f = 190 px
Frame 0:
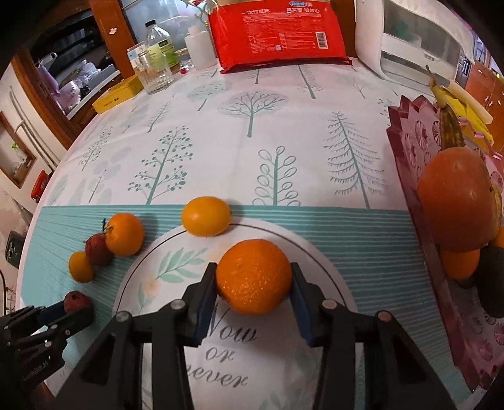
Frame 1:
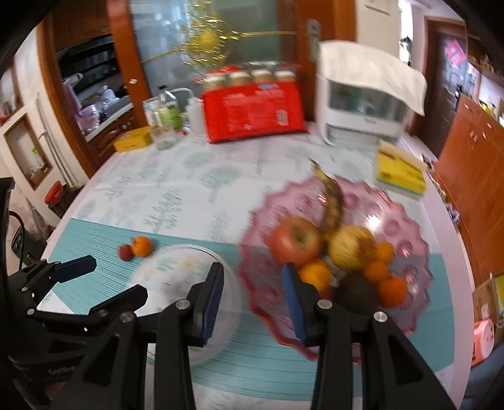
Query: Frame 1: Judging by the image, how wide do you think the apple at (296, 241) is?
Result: 0.063 m
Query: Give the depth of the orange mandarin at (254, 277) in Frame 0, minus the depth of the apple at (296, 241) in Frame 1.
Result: -0.120 m
